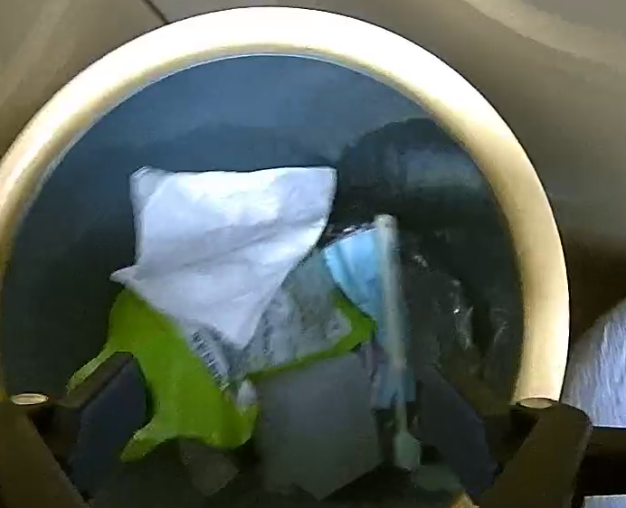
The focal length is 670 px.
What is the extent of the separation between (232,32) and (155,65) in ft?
0.14

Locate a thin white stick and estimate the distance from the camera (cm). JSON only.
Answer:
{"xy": [392, 330], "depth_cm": 47.4}

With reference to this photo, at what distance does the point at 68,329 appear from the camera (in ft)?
1.22

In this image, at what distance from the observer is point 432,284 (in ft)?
1.56

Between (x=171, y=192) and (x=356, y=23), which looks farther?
(x=171, y=192)

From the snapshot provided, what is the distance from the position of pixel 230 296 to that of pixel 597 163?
217mm

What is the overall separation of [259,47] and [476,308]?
0.799ft

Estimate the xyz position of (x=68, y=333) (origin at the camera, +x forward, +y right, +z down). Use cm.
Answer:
(37.2, -14.0, 4.7)

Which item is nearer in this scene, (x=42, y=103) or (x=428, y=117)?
(x=428, y=117)

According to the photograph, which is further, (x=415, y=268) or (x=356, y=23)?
(x=415, y=268)

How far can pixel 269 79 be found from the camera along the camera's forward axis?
0.33m

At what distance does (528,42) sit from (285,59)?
4.59 inches

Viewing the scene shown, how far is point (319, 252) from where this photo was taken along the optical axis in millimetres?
464

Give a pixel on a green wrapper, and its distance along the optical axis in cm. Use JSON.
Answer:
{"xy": [184, 384], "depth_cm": 37.6}

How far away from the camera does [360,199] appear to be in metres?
0.46

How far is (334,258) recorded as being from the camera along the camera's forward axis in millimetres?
466

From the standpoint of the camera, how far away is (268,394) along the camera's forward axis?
448 millimetres

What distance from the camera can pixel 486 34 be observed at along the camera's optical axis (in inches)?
10.81

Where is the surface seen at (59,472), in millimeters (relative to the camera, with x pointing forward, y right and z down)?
(75, -30, 27)

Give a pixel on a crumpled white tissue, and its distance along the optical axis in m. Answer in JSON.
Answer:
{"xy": [220, 258], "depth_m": 0.407}
